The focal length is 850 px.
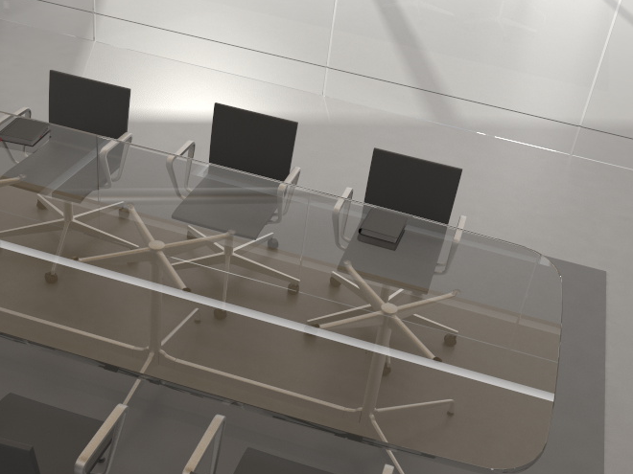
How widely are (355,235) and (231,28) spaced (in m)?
3.44

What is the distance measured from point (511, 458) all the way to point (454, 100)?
407 centimetres

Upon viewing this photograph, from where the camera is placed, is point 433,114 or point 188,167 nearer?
point 188,167

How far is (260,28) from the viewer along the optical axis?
634cm

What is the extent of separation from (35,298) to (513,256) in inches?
72.1

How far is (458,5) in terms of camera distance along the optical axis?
5.83 metres

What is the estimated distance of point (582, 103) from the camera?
591 cm

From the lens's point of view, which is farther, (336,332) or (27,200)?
(27,200)

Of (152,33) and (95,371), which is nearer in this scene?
(95,371)

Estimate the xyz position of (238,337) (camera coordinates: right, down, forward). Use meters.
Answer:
(-0.26, 0.33, 2.79)

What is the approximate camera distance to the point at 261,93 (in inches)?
250

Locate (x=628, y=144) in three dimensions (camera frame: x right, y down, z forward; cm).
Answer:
(220, -66, 595)

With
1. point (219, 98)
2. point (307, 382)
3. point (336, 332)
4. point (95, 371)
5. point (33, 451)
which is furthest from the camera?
point (219, 98)

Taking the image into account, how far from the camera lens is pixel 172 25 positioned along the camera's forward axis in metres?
6.53

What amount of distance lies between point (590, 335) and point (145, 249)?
2.34 metres

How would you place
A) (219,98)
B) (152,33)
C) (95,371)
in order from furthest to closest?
(152,33)
(219,98)
(95,371)

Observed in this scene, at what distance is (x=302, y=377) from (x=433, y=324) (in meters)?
0.57

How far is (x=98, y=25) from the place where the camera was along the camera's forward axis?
22.0ft

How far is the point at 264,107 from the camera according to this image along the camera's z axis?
6139 millimetres

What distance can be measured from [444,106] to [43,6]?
321 cm

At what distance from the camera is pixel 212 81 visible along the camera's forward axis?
6.41m

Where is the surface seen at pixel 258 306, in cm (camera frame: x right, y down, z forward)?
(-20, 24, 295)

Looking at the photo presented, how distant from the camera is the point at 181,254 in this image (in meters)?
3.16
